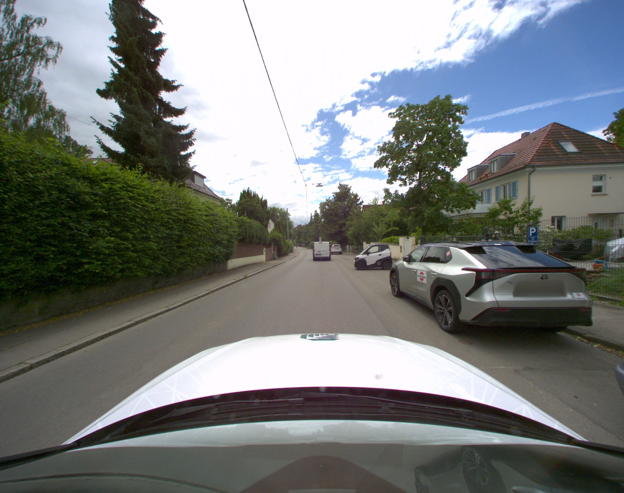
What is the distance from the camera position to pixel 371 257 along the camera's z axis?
14.2 meters

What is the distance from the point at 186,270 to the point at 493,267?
400 inches

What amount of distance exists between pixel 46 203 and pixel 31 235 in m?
0.67

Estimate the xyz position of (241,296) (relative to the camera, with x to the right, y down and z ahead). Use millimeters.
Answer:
(-2418, 1642, 7542)

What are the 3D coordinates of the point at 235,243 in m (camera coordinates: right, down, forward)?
(-4.90, -0.09, 14.08)

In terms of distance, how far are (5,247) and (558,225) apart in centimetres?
2688

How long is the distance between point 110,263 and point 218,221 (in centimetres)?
597

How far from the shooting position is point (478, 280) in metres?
3.45

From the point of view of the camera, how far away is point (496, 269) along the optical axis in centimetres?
331

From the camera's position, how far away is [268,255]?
84.2 feet

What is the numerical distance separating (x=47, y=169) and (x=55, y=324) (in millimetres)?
3053

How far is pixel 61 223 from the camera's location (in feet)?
15.3

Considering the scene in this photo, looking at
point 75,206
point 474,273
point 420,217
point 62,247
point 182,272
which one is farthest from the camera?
point 420,217

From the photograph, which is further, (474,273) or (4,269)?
(4,269)

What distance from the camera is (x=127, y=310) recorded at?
19.3ft

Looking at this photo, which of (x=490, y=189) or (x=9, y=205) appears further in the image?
(x=490, y=189)

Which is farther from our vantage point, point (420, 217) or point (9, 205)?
point (420, 217)

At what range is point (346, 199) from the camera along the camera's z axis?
5106 centimetres

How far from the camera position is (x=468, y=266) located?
3.74 meters

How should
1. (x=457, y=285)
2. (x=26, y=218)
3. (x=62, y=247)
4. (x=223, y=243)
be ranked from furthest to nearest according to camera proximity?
1. (x=223, y=243)
2. (x=62, y=247)
3. (x=26, y=218)
4. (x=457, y=285)

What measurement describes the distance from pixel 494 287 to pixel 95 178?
27.8 feet

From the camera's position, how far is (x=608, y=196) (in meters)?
17.1

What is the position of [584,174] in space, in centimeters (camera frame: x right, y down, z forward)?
(1961, -510, 1705)
